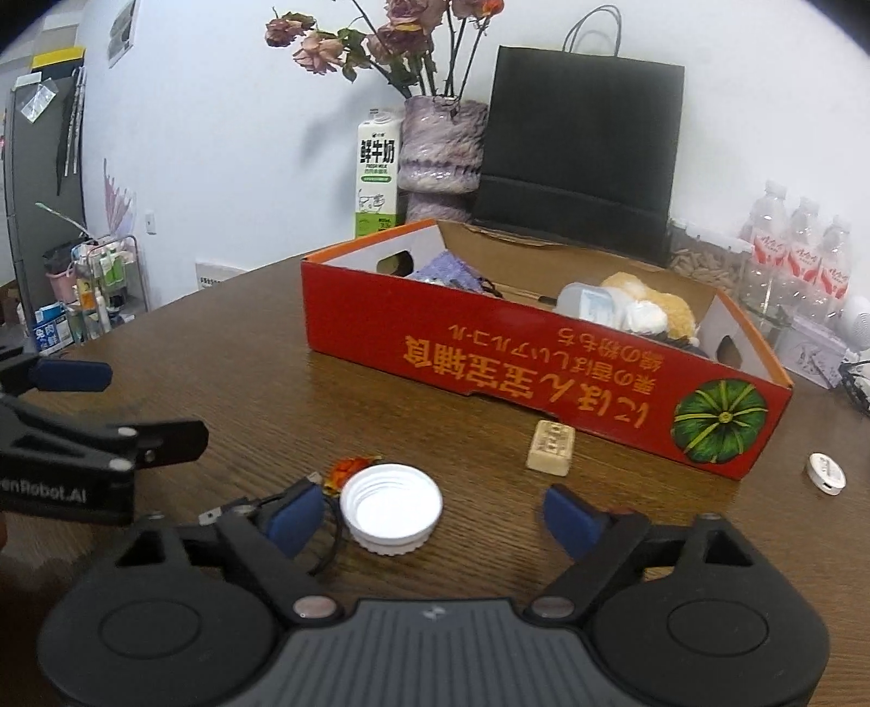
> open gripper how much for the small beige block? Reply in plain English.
roughly 2.3 cm
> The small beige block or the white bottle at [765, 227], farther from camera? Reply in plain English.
the white bottle
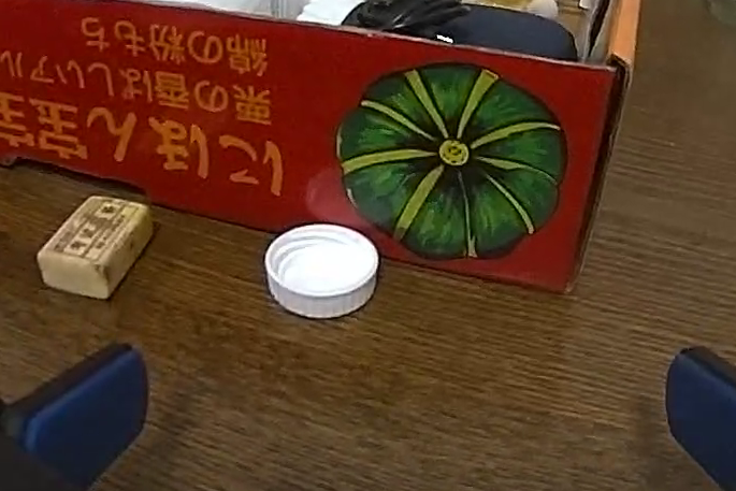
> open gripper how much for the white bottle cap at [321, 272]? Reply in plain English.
roughly 3.0 cm
